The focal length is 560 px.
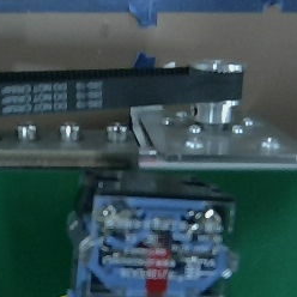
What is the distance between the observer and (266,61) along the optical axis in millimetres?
245

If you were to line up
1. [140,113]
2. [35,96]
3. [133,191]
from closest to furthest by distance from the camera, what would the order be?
[133,191], [35,96], [140,113]

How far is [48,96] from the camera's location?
17.8 centimetres

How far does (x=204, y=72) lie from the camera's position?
19.7 centimetres

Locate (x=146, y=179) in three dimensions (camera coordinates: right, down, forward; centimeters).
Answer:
(-0.1, 0.8, 15.0)

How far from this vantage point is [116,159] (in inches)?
7.10

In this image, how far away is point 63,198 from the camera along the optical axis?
18.3 cm

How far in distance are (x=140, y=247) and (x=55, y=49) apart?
0.119m

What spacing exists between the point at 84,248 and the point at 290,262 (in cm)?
9.0

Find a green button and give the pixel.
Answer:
[157,265]

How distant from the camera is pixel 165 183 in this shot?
14.8 centimetres

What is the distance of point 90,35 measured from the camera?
0.231 m

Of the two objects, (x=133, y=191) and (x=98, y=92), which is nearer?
(x=133, y=191)

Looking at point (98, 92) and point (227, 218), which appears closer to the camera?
point (227, 218)

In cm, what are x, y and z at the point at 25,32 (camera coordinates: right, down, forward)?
(-5.0, -4.7, 22.8)

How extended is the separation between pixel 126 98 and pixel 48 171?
0.036 m

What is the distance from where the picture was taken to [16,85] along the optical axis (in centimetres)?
17.3

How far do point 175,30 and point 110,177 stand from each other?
10.6 cm
